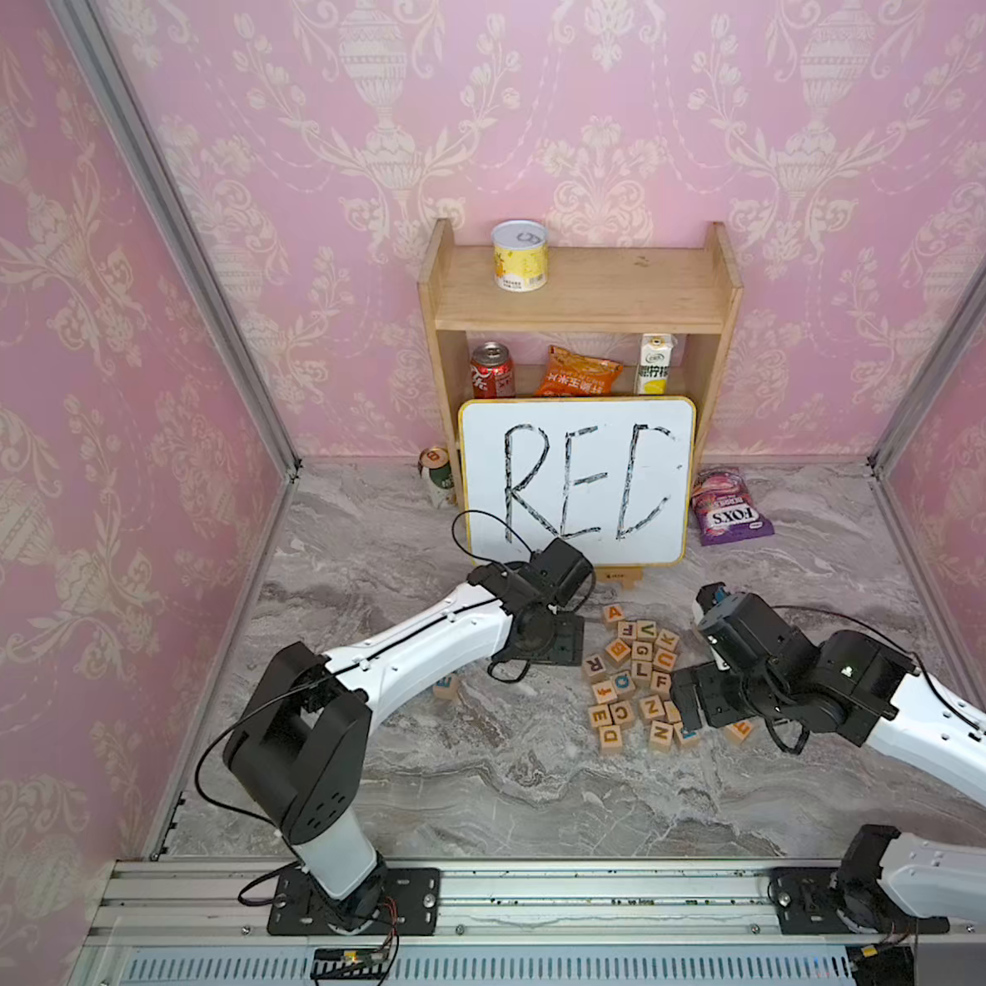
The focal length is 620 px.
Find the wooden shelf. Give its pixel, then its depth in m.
(694, 293), 0.842 m
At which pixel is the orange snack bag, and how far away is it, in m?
(565, 373), 0.995 m
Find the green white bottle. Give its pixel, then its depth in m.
(435, 465), 1.074 m
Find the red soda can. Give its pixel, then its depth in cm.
(491, 364), 91.2 cm
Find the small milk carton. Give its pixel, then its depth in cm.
(656, 351), 89.6 cm
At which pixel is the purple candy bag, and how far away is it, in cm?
(726, 510), 110.8 cm
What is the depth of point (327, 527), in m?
1.131
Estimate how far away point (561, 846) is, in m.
0.800
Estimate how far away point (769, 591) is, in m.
1.040
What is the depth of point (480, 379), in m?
0.916
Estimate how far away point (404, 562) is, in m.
1.079
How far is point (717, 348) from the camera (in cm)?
81.6
